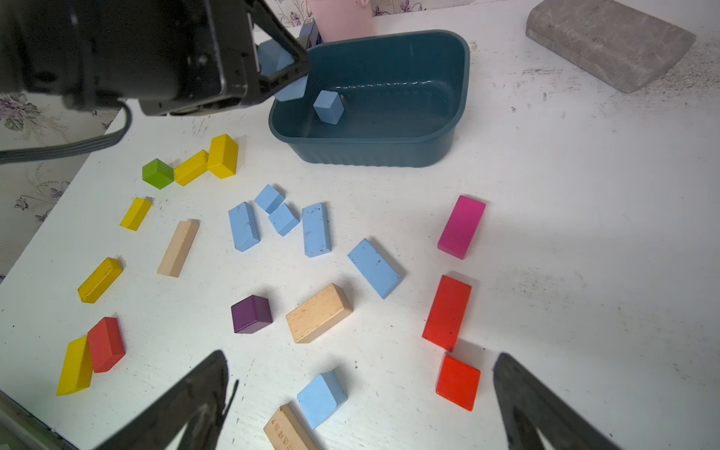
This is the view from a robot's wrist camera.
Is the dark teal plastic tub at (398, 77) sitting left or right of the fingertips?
right

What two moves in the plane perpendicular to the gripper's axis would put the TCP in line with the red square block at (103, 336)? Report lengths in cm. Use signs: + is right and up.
(-34.2, -18.5)

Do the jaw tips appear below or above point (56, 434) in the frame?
above

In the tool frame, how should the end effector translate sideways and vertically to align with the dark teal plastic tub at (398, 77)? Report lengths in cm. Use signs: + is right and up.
(5.2, 10.1)

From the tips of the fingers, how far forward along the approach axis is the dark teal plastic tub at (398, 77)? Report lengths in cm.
36.1

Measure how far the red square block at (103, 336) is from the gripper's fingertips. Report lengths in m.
0.424

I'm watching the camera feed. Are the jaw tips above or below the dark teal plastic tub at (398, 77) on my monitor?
below

